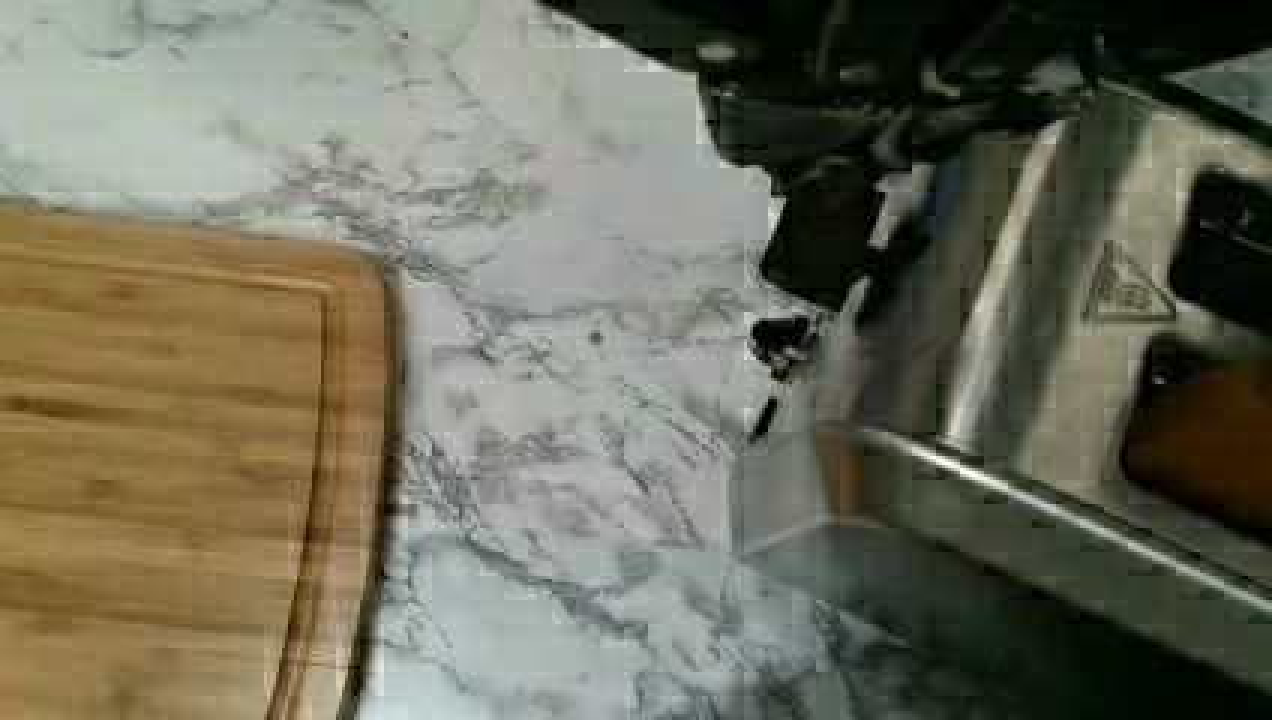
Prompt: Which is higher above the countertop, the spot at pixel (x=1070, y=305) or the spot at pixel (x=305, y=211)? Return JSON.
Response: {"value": "spot at pixel (x=1070, y=305)"}

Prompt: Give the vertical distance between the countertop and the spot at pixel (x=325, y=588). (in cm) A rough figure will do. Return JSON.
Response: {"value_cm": 2}

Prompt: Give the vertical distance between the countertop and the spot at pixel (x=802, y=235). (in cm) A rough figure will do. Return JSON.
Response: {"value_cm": 16}

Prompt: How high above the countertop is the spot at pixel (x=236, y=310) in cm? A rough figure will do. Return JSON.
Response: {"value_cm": 2}

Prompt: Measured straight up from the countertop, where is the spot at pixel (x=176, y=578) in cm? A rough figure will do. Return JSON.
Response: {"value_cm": 2}

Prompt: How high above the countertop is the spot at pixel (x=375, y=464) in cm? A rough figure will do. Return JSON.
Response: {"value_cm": 2}

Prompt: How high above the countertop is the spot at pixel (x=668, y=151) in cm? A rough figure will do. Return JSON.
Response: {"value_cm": 0}

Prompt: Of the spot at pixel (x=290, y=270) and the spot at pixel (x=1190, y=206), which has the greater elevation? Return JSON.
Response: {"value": "spot at pixel (x=1190, y=206)"}

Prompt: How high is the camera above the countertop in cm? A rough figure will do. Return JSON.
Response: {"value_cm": 39}

